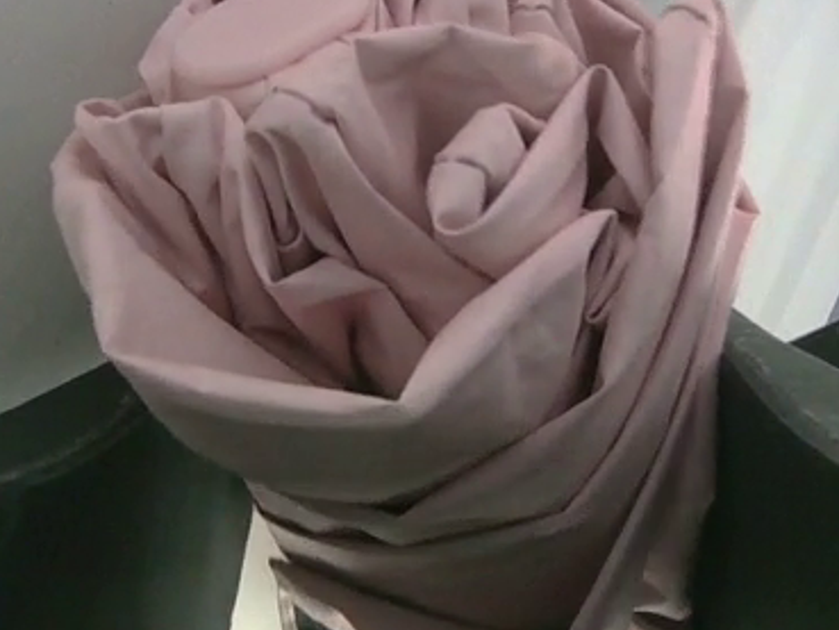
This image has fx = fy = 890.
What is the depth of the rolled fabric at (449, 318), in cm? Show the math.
True span ~ 6.7 cm
Opposite edges: (82, 283), (723, 345)
Span in pixels = sqrt((723 - 82)**2 + (345 - 283)**2) = 644 px
Depth = focal length * true span / span in pixels = 890 * 6.7 / 644 = 9.3 cm
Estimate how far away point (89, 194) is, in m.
0.087
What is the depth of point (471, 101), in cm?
9.5
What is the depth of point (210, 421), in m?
0.079
